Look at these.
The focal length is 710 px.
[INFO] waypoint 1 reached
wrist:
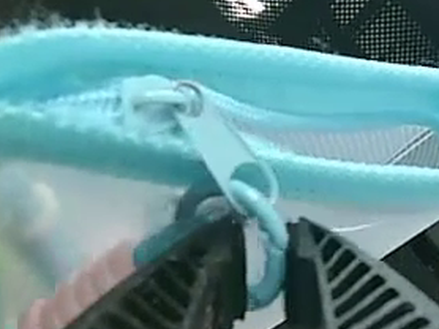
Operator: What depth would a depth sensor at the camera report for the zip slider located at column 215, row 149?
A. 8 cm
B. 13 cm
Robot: B
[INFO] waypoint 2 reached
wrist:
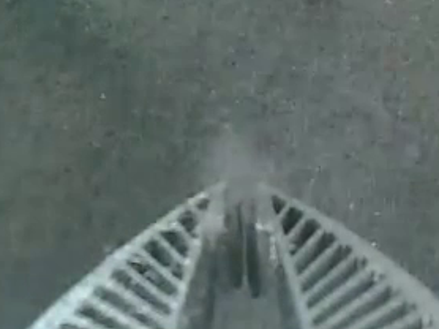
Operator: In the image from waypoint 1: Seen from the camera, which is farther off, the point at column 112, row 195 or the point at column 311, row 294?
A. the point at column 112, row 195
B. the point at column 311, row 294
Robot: A
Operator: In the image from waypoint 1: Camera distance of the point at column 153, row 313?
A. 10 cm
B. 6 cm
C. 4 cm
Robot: A
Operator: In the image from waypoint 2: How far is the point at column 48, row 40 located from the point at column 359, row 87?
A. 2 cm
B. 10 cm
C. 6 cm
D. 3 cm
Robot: B
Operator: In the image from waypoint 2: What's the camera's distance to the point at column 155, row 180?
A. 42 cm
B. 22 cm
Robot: B
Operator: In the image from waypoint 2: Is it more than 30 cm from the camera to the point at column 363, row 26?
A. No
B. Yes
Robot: A
